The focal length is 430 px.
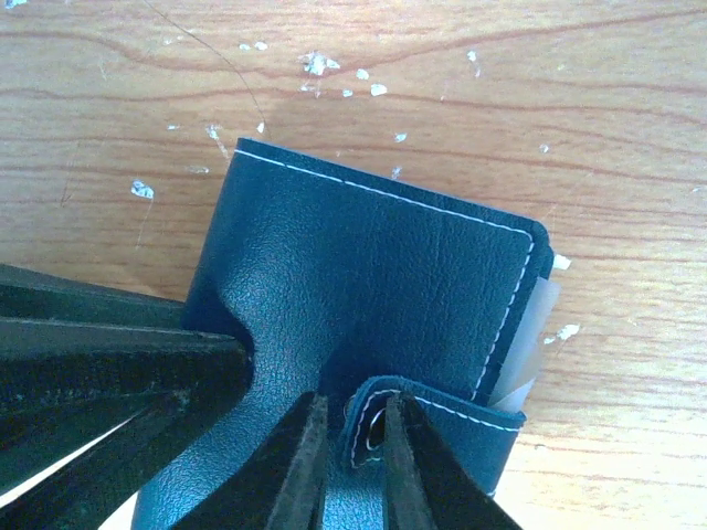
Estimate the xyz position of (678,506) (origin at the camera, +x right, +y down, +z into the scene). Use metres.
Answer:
(0.084, 0.063, 0.110)

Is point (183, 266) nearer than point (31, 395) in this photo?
No

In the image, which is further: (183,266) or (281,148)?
(183,266)

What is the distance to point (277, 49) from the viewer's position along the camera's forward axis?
0.355 ft

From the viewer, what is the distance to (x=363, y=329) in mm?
93

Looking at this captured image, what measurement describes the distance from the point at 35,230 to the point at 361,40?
100 millimetres

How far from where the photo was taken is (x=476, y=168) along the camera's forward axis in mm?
107

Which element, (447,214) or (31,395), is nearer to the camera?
(31,395)

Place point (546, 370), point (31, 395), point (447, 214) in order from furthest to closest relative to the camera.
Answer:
point (546, 370), point (447, 214), point (31, 395)

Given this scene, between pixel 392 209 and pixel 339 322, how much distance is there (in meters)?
0.03

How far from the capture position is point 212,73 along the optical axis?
110 millimetres

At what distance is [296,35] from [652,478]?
0.475 feet

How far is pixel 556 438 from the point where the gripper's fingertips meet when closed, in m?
0.06

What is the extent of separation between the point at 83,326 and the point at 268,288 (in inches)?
1.39

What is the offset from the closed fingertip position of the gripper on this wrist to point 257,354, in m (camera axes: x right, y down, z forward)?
(-0.023, -0.012, 0.001)

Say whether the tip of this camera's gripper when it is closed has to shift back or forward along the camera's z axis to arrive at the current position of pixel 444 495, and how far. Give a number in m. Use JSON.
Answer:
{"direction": "back", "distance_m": 0.042}

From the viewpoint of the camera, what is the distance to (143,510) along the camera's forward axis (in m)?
0.10

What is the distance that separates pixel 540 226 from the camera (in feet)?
0.29

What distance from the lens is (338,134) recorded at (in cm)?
10.9

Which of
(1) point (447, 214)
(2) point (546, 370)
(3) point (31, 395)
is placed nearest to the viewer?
(3) point (31, 395)

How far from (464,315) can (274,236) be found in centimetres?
4.4

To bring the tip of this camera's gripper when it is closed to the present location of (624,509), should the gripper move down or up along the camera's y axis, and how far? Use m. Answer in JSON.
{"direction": "down", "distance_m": 0.032}

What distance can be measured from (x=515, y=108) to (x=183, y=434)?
106 mm

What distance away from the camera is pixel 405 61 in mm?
106

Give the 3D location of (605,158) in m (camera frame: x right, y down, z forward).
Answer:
(0.062, -0.026, 0.105)

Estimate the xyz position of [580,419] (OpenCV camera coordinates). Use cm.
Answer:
(5.9, 4.0, 11.0)

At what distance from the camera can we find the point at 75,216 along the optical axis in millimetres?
115
